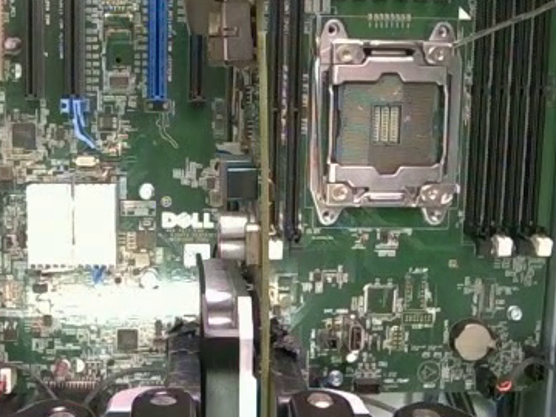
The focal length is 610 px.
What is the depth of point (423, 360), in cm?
32.3
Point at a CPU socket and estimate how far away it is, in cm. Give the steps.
Location: (388, 121)
Endpoints: (382, 206), (387, 41)
Size in pixels = sqrt((387 - 382)^2 + (206 - 41)^2) = 165 px
Physical size: about 8.3 cm
Distance from the camera = focal length * physical size / size in pixels = 610 * 8.3 / 165 = 30.7 cm
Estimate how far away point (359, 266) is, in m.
0.32
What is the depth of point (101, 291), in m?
0.31
